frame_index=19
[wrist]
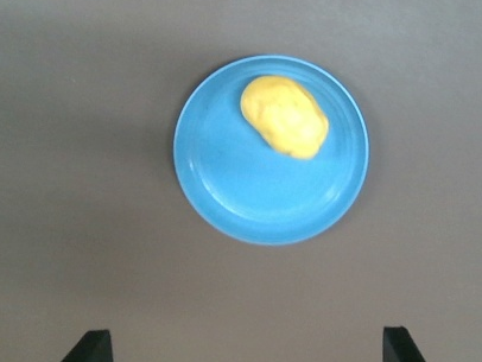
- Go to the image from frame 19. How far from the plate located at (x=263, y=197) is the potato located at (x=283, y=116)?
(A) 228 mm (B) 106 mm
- B
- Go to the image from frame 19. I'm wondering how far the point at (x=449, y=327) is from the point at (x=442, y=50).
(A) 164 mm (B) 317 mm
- B
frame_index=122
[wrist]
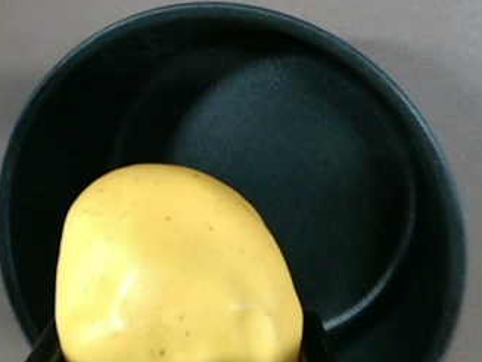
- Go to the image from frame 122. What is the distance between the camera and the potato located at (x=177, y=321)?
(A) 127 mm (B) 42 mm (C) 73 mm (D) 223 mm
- A
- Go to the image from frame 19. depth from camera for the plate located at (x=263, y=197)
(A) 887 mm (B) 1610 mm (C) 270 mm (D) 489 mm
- D
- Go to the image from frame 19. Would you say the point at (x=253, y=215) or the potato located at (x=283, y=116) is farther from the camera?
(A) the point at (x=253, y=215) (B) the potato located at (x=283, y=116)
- A
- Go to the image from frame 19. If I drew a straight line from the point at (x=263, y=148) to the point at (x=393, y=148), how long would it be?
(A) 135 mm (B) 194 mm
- A
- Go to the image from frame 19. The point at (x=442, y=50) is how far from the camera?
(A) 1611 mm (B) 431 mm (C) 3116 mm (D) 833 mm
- B
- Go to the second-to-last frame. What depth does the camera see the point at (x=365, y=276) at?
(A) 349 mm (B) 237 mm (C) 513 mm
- C
